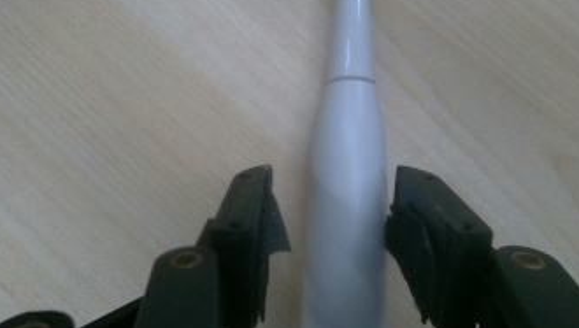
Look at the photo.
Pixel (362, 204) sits 9.5 centimeters from the camera.
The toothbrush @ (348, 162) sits 9.7 centimeters from the camera.
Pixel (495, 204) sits 13.5 centimeters from the camera.
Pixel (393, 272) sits 12.2 centimeters from the camera.
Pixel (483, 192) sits 13.5 centimeters from the camera.
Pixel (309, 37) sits 14.0 centimeters from the camera.
